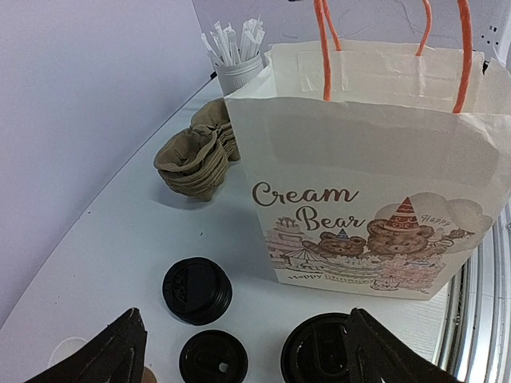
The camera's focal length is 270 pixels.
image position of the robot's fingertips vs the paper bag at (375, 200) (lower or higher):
lower
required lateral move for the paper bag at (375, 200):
right
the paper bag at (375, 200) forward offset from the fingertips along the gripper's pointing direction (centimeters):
9
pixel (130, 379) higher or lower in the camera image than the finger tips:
lower
